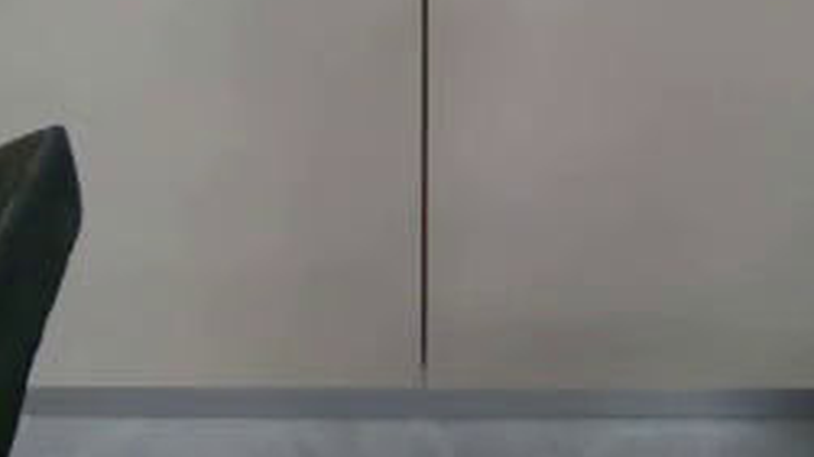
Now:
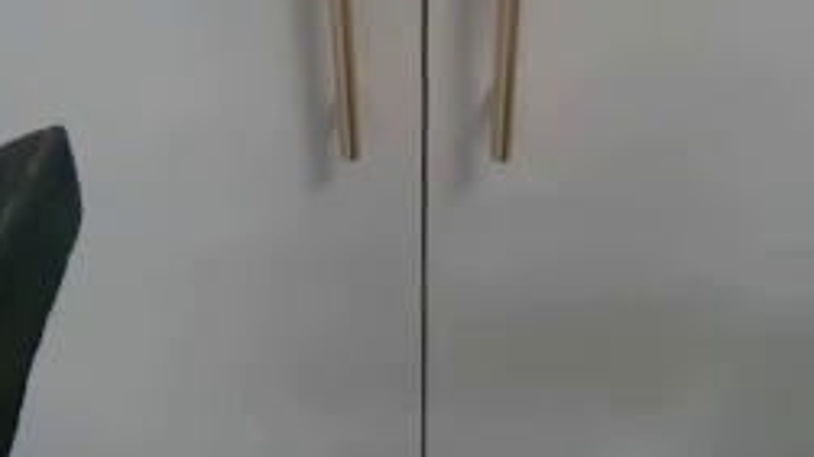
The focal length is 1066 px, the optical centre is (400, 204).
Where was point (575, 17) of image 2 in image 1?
out of view
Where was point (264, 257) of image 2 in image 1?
out of view
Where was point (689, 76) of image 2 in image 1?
out of view
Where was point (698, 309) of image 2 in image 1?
[766, 53]
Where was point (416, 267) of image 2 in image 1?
out of view
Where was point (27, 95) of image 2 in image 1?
out of view
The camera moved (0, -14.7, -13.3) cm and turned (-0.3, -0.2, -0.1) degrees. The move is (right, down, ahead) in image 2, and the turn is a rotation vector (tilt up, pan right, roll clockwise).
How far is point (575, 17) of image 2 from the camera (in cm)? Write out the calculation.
Same point in image 1: out of view, so can't triangulate
Depth by eye ≈ 51.8 cm
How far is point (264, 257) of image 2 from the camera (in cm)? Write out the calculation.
Same point in image 1: out of view, so can't triangulate
Depth by eye ≈ 63.4 cm
